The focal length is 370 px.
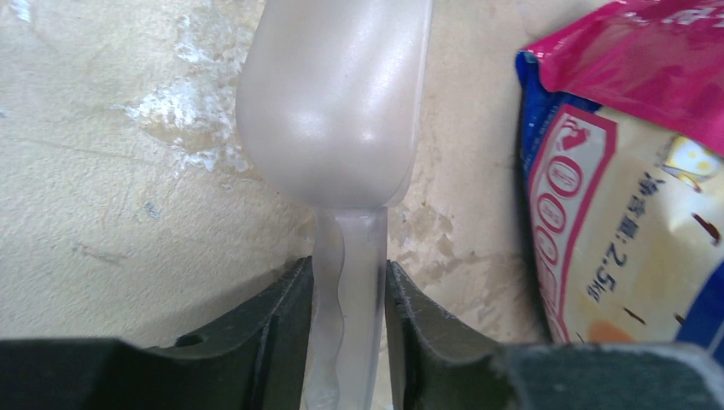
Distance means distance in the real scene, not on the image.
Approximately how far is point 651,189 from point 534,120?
86 millimetres

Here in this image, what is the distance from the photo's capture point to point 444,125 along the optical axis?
189 millimetres

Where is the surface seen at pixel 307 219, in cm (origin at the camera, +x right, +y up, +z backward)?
(-2.5, -0.5, -15.0)

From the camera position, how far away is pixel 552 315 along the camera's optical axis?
0.712 ft

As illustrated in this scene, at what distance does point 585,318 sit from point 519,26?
0.542 feet

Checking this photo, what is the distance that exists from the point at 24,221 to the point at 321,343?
11.0 centimetres

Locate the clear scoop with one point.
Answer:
[337, 102]

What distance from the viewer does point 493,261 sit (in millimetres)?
238

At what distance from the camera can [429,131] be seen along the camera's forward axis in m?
0.18

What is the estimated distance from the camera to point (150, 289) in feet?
0.39

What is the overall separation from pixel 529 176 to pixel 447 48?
8.6cm

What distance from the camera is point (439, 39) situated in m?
0.18

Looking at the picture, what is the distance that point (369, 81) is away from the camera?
13.6cm

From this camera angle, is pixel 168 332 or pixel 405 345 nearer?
pixel 405 345

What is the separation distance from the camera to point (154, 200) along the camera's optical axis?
0.12m

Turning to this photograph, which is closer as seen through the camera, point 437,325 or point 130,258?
point 437,325

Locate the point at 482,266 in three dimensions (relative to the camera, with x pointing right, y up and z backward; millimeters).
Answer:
(73, -36, -231)
